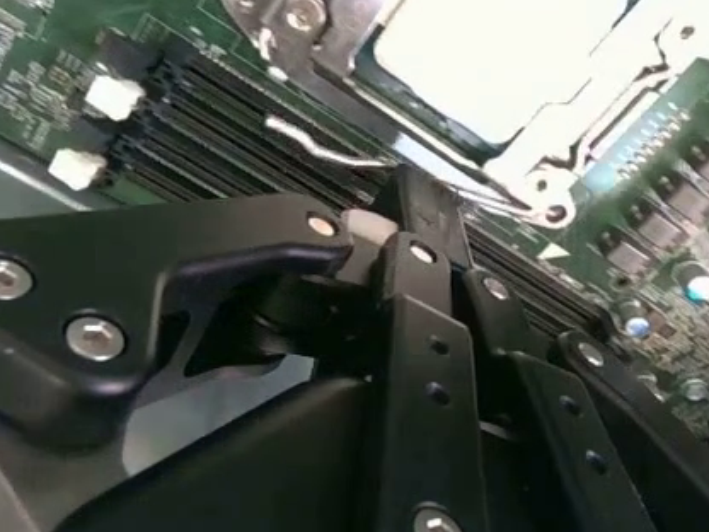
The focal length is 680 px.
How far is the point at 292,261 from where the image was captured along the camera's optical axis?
0.11 meters

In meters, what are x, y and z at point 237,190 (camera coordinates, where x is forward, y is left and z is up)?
(0.171, 0.029, 0.019)

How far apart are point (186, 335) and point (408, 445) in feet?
0.13

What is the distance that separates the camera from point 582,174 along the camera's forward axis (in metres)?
0.17

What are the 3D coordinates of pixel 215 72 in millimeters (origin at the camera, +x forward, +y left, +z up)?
(154, 32, 45)

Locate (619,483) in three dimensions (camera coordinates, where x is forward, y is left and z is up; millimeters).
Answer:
(85, -33, -27)

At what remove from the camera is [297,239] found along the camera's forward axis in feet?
0.36

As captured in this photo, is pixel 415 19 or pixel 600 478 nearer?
pixel 600 478

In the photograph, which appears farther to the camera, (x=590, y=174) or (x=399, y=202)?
(x=590, y=174)

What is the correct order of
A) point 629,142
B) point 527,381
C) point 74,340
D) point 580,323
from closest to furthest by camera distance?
1. point 74,340
2. point 527,381
3. point 629,142
4. point 580,323

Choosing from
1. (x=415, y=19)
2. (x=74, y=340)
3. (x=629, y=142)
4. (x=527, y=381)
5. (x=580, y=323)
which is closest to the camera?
(x=74, y=340)

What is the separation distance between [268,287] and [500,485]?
0.154 ft

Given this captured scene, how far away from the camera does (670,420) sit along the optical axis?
4.41 inches

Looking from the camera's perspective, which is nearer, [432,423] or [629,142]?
[432,423]

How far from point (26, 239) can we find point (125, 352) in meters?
0.02

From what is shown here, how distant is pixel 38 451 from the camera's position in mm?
71

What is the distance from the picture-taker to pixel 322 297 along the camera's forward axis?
4.52 inches

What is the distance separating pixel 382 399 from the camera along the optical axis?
0.08 meters

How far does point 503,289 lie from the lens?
13.1 centimetres

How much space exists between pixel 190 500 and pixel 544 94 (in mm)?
121

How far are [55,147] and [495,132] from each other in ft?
0.35

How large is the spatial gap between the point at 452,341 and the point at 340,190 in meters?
0.08

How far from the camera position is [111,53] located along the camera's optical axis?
147 millimetres
